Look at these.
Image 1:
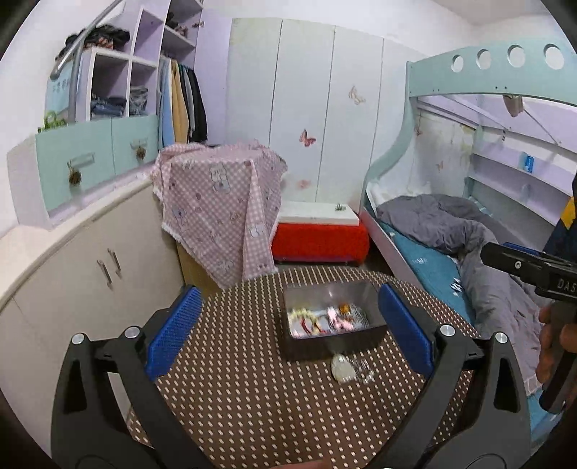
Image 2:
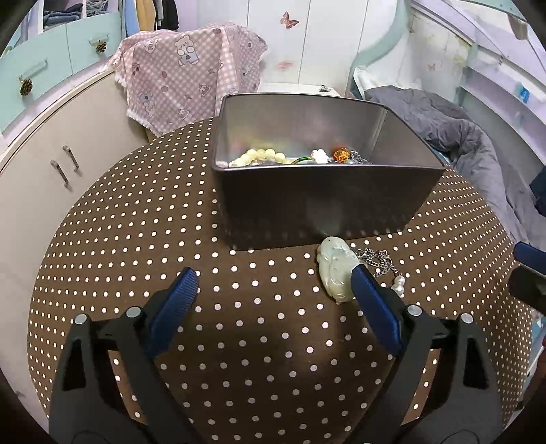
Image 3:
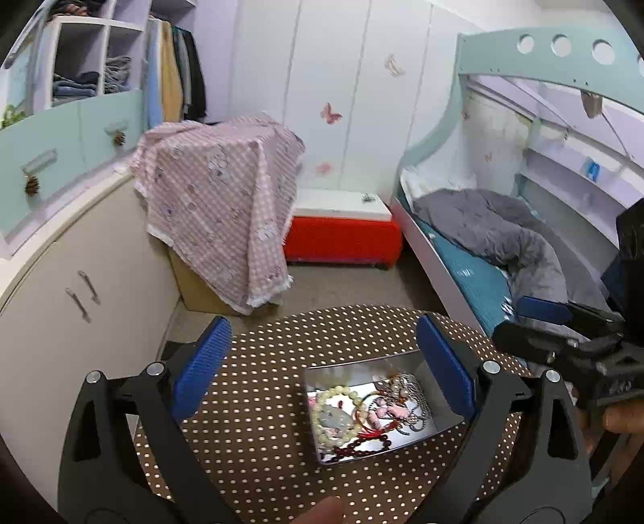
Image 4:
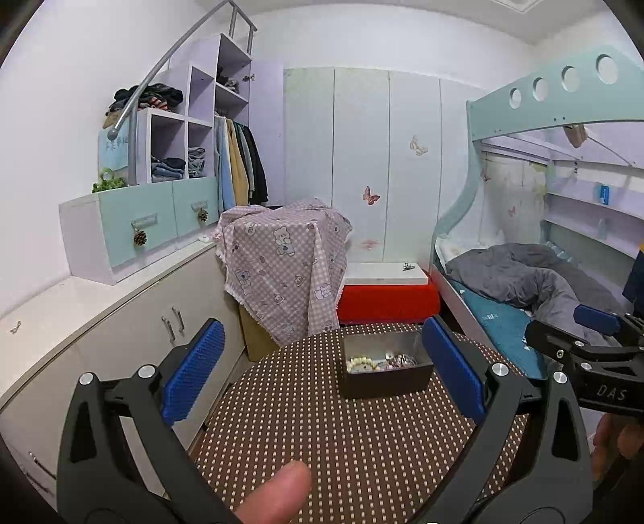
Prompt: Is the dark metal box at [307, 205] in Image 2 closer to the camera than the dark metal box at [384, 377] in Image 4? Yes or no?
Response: yes

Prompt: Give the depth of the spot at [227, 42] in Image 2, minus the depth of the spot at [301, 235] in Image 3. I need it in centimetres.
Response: -79.2 cm

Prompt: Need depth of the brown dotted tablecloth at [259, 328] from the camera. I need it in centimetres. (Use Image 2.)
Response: 10.5 cm

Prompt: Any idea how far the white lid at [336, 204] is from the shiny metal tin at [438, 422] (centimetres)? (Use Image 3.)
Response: 129.0 cm

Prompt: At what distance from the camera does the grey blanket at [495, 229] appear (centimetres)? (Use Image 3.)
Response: 101.6 cm

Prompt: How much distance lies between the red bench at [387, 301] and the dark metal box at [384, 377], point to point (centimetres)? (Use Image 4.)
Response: 126.4 cm

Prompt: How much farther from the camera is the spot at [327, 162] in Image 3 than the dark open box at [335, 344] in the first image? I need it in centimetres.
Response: 123.7 cm

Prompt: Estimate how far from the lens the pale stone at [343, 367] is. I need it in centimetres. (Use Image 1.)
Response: 24.8 cm

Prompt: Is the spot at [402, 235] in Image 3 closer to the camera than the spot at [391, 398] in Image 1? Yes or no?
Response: no

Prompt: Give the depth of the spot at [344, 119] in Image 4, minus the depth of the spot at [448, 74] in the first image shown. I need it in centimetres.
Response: 73.3 cm

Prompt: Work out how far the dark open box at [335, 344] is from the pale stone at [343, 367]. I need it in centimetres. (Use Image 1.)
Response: 4.1 cm

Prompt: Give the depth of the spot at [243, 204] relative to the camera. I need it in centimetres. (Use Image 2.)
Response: 10.3 cm

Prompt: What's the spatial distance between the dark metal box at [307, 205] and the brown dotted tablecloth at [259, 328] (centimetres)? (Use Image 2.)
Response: 7.3 cm

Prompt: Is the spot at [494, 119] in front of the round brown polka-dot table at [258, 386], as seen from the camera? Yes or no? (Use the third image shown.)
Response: no

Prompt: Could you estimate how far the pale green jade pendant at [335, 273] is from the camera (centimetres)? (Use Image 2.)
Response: 11.9 cm

